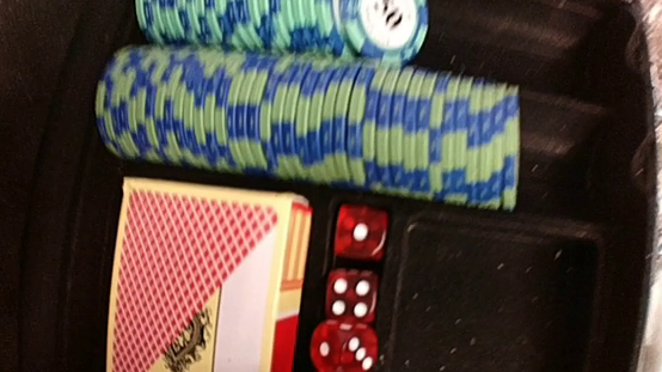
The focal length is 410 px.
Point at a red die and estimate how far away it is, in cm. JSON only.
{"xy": [360, 227], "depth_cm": 12.9}
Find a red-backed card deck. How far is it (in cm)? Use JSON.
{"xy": [209, 268], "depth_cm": 11.3}
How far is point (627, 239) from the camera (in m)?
0.12
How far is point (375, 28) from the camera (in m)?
0.13
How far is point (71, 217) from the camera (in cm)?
11.0
